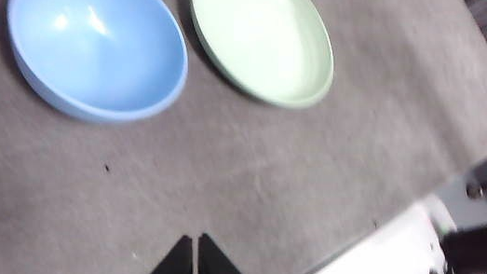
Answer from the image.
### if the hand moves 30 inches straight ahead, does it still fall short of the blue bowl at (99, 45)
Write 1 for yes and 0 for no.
0

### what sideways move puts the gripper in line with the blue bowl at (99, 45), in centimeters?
8.5 centimeters left

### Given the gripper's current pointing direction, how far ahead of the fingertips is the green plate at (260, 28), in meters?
0.415 meters

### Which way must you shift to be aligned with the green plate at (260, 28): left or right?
right

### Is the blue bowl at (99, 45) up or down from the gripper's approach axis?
up

